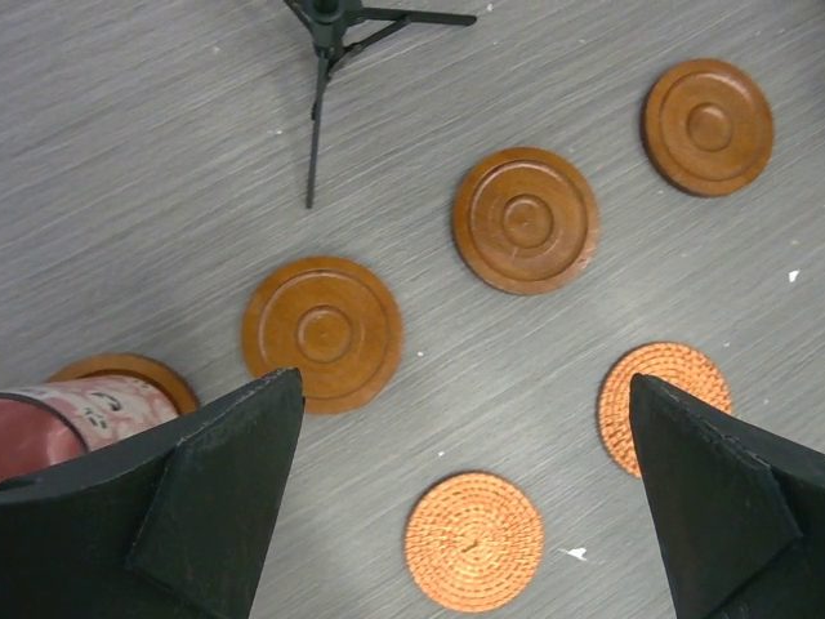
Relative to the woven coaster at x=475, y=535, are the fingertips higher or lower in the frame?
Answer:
The fingertips are higher in the frame.
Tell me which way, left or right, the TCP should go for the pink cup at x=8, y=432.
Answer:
Left, no doubt.
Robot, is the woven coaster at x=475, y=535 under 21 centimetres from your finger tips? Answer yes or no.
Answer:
no
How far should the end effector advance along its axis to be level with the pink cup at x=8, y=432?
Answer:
Close to 4 centimetres.
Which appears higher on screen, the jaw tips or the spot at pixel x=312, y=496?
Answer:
In the image, the jaw tips appear higher than the spot at pixel x=312, y=496.
